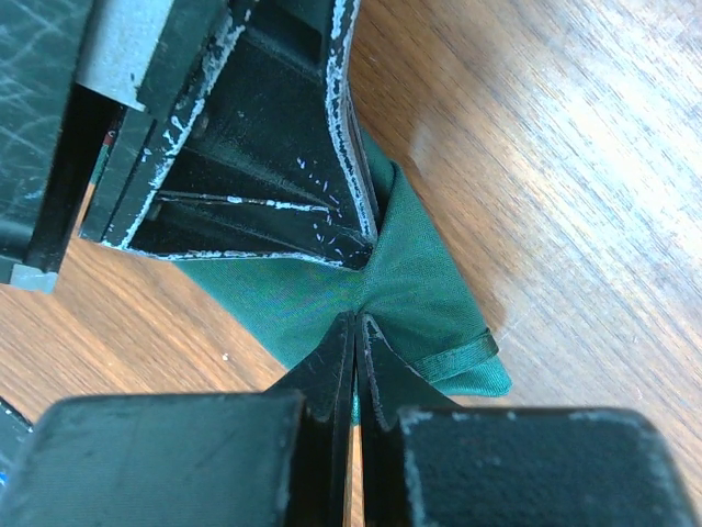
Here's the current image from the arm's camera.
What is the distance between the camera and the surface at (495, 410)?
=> I'd say 3.4 centimetres.
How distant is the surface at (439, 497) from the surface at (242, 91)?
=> Roughly 8.2 centimetres in a straight line.
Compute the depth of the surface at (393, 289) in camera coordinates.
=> Its depth is about 14.2 centimetres.
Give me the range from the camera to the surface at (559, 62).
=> Roughly 12.5 centimetres.
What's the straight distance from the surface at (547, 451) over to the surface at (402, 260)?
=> About 11.0 centimetres.
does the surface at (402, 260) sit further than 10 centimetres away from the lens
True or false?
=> true
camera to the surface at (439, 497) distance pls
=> Around 2.9 centimetres.
